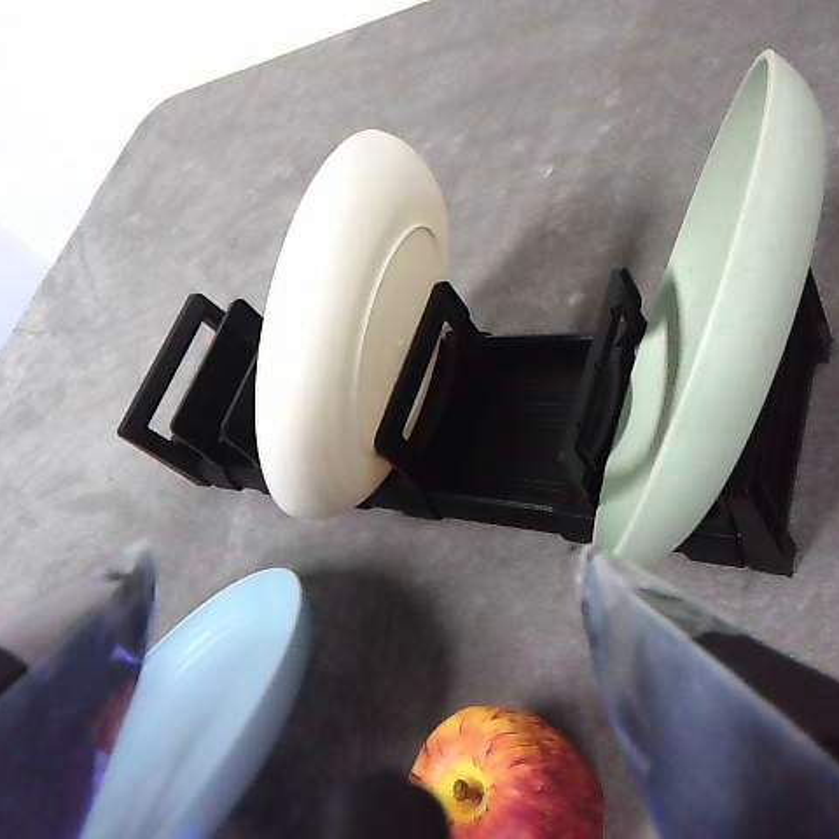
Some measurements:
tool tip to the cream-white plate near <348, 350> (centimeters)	20.8
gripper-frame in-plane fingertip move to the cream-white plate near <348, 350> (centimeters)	0.9 to the left, 2.2 down
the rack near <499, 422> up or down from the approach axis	down
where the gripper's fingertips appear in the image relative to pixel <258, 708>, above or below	above
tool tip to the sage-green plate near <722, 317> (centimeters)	13.5
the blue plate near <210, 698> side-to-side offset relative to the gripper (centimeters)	7.6 to the left
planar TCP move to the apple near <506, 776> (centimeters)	5.0 to the right, 15.3 down
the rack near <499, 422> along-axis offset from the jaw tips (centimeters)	29.9
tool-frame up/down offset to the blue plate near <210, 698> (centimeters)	18.9 down
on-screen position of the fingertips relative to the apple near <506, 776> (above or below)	above
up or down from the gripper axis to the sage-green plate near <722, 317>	up
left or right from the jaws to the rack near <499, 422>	right
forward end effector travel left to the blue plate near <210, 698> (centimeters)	18.7
